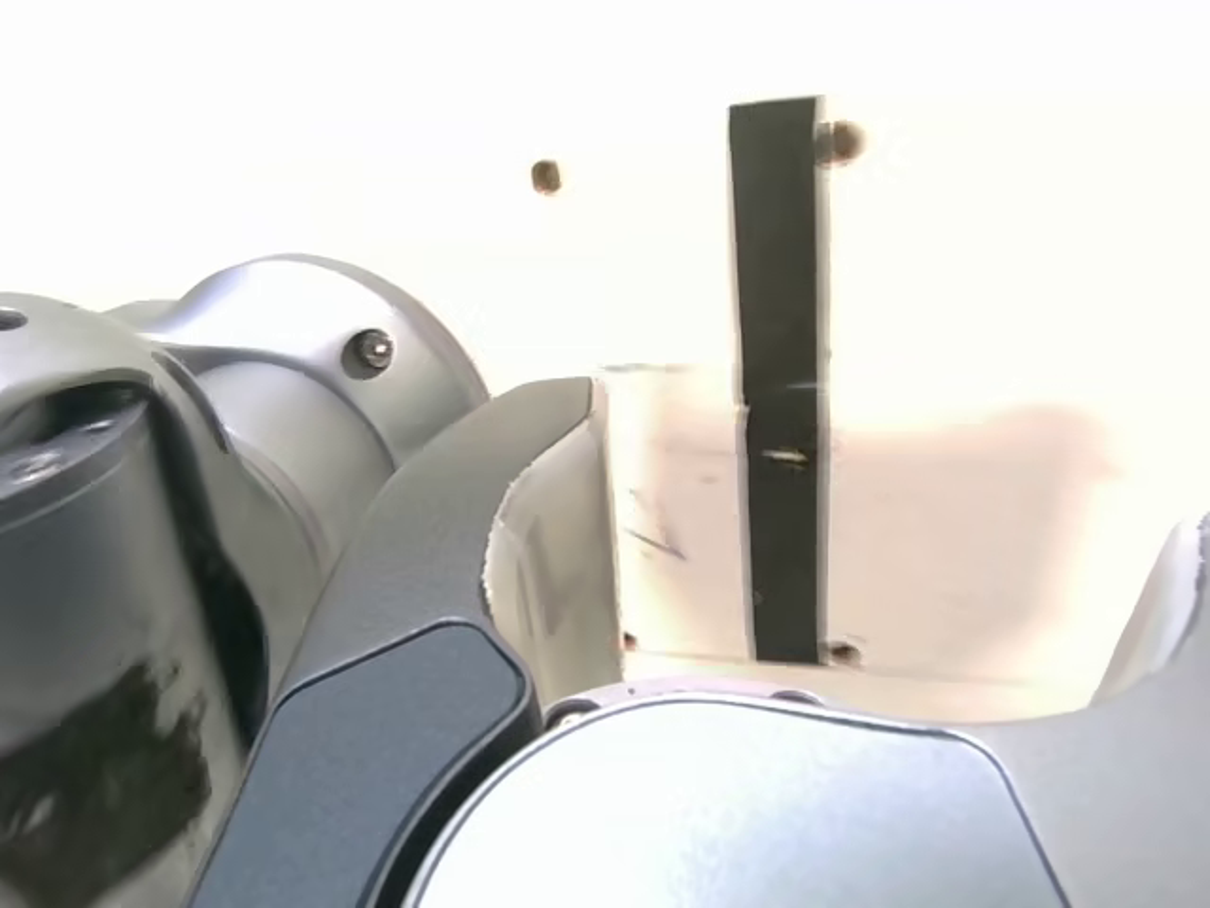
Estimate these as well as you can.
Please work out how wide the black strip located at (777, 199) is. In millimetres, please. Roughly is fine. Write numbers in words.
eighteen millimetres
